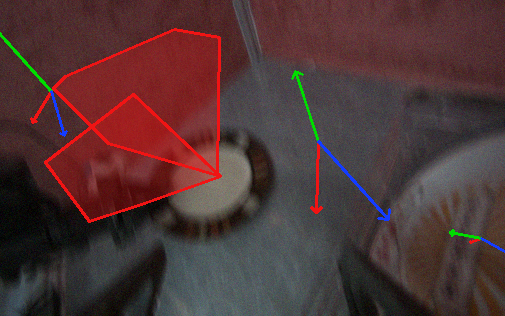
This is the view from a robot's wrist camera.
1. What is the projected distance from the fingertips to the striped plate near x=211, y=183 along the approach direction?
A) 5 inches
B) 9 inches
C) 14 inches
B) 9 inches
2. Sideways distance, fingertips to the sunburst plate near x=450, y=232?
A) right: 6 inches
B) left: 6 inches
A) right: 6 inches
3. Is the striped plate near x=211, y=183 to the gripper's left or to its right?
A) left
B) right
A) left
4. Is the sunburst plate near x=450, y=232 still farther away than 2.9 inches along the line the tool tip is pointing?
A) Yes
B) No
B) No
